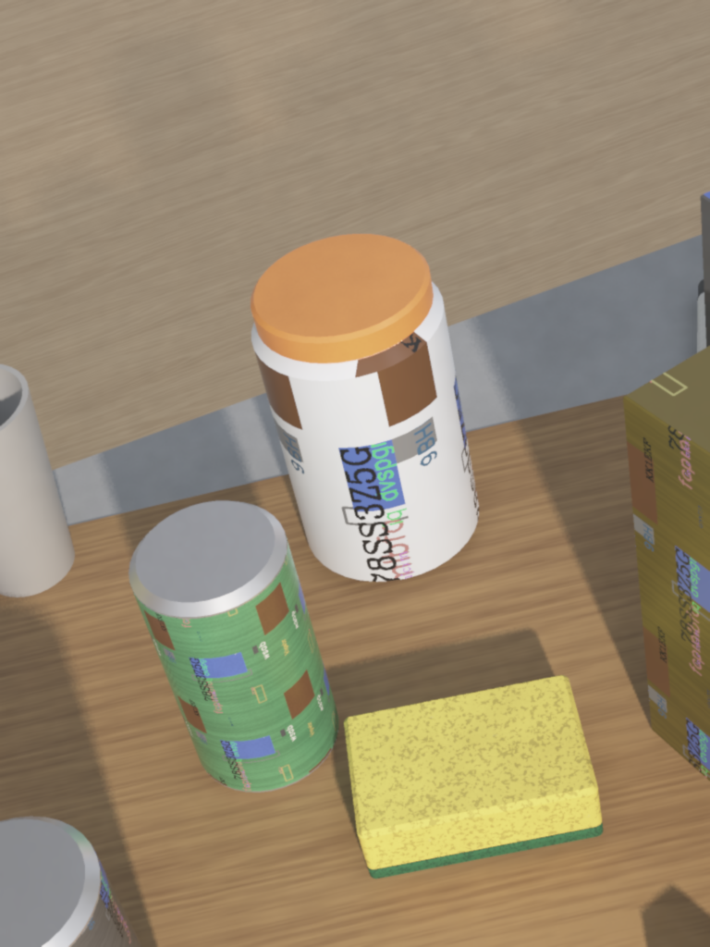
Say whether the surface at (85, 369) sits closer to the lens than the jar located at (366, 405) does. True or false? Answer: false
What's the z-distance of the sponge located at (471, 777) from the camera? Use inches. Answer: roughly 25.0 inches
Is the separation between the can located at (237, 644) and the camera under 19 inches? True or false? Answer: false
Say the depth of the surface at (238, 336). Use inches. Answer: roughly 91.0 inches
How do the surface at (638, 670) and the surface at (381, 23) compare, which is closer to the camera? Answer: the surface at (638, 670)
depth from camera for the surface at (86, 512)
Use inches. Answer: roughly 33.6 inches
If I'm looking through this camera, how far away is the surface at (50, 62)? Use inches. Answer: roughly 123.5 inches
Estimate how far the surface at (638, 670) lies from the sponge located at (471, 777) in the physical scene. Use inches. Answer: roughly 4.3 inches
